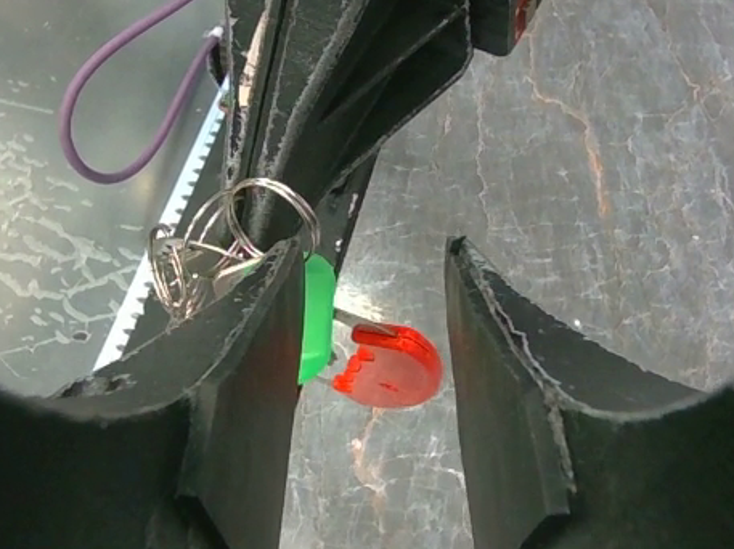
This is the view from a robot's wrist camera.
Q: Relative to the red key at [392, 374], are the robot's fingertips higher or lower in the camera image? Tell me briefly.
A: The robot's fingertips are higher in the camera image.
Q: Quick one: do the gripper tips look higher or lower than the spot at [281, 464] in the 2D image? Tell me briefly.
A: In the 2D image, the gripper tips appear higher than the spot at [281, 464].
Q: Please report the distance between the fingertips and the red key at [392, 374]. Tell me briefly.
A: The distance separating the red key at [392, 374] from the fingertips is 2.1 inches.
